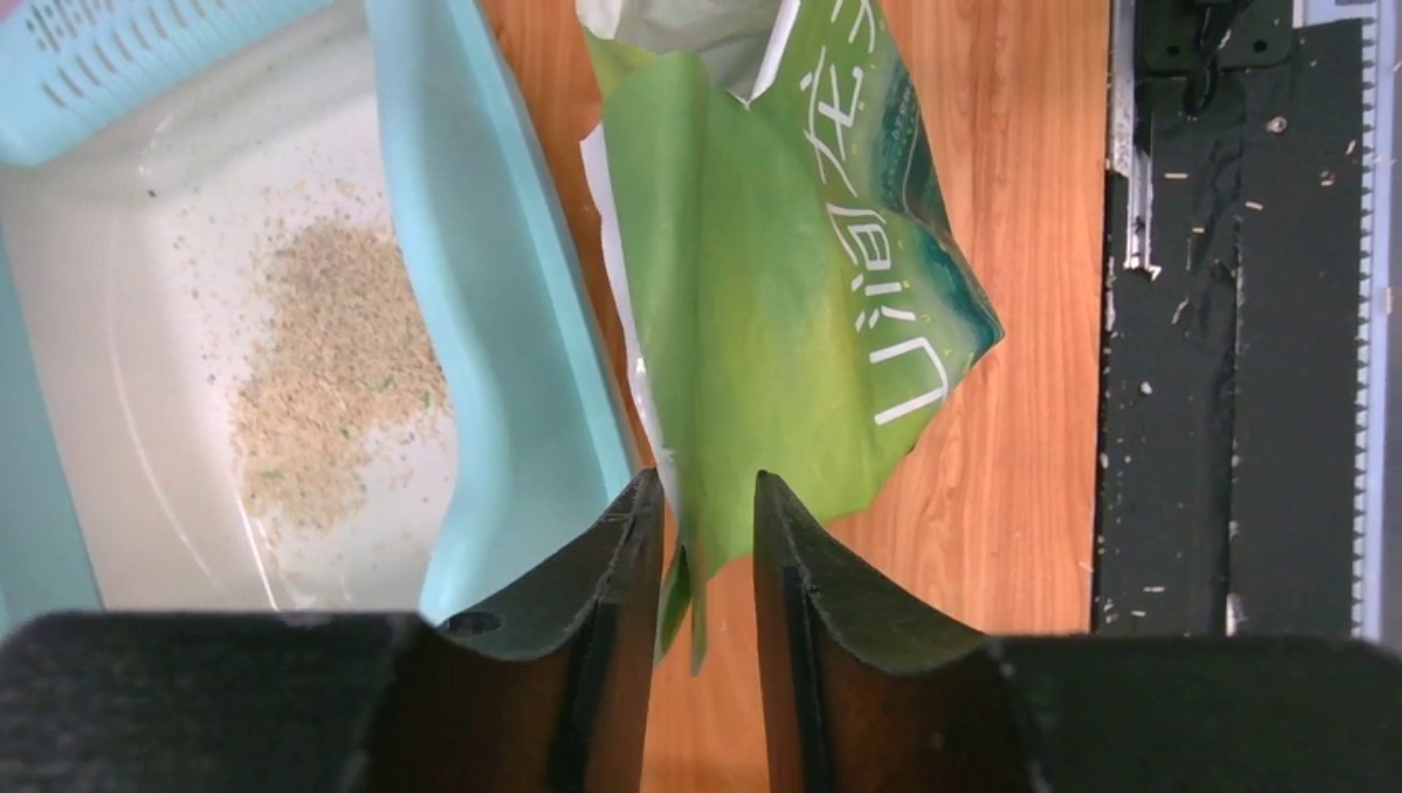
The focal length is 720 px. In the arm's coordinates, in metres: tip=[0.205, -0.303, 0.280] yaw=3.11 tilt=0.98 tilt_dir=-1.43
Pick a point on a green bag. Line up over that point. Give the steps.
Green bag: pixel (810, 322)
Going straight down, the gripper lands at: (729, 482)
Offset right in the image ≈ 0.017 m
Offset up in the image ≈ 0.043 m
Image right, in the arm's axes = (cos(yaw), sin(yaw)) = (cos(3.11), sin(3.11)) = (-1.000, 0.032)
Image up, in the arm's axes = (-sin(yaw), cos(yaw)) = (-0.032, -1.000)
Move = offset right × image right + offset up × image up = 0.017 × (-1.000, 0.032) + 0.043 × (-0.032, -1.000) = (-0.018, -0.042) m
Goal = tip + move = (0.205, -0.303) + (-0.018, -0.042) = (0.187, -0.345) m
Length of the move = √((-0.018)² + (-0.042)²) = 0.046 m
Lined up to begin with (within 0.02 m)? 0.046 ≥ 0.02, so no
